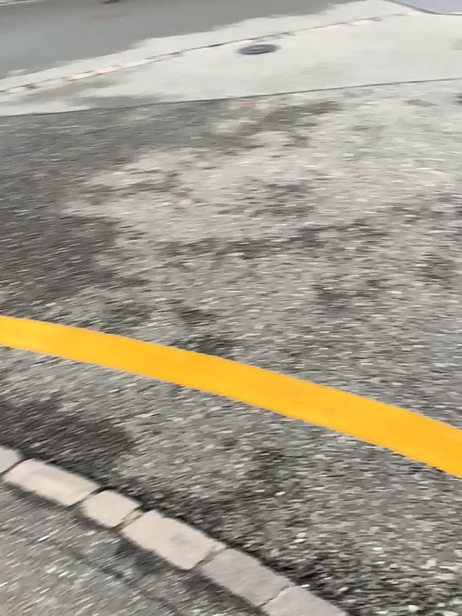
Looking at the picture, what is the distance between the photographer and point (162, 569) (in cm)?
165

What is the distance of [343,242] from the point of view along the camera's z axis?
9.78ft

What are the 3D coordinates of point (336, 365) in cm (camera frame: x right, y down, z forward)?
(30, 16, 228)

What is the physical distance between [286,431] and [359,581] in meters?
0.52

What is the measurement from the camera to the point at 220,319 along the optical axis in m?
2.58

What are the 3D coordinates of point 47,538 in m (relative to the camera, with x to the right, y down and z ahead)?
(-0.40, 0.51, 1.76)

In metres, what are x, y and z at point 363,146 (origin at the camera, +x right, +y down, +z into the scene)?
(0.62, -0.76, 3.87)

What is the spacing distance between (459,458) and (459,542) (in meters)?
0.26

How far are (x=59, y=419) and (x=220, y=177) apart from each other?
1.81 metres

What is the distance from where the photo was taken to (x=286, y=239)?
3.06 meters

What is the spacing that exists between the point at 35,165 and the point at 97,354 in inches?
77.3

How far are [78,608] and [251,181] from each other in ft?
7.79

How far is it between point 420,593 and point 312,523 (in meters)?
0.28

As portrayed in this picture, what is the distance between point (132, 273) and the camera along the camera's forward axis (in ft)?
9.63

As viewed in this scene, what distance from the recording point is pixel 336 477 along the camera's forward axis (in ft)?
6.19

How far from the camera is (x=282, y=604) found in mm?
1551

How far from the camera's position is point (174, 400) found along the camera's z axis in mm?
2228

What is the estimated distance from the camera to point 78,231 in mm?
3331
